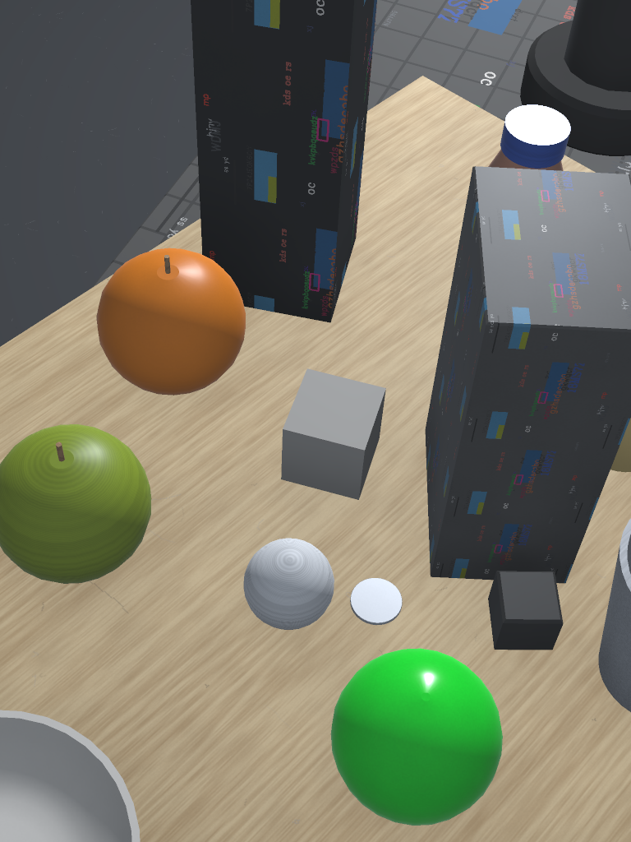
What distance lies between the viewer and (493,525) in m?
0.510

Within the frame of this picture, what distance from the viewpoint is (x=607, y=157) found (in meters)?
0.748

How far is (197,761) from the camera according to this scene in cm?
48.5

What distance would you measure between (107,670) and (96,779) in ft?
0.193

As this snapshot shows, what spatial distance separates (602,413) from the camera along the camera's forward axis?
0.449 m

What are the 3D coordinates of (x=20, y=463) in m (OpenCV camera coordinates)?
(-0.126, 0.018, 0.500)

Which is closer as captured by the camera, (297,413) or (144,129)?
(297,413)

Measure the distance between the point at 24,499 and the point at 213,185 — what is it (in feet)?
0.629

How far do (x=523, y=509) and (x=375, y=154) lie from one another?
0.319 m

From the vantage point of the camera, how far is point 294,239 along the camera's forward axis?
1.979 ft

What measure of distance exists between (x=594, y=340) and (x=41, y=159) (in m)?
1.615

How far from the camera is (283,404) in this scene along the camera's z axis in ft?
1.991

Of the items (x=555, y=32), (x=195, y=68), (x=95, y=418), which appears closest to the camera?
(x=195, y=68)

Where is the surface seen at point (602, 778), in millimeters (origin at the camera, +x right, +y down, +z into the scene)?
(119, 148, 487)

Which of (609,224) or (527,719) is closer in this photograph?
(609,224)

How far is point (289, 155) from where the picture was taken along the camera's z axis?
1.846 feet

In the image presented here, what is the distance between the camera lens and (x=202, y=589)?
53.6 centimetres
